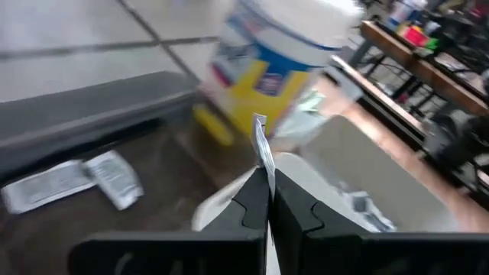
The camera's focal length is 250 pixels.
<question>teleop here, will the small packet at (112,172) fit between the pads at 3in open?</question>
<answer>Yes</answer>
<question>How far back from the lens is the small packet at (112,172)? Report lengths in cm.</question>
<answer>Around 23.6cm</answer>
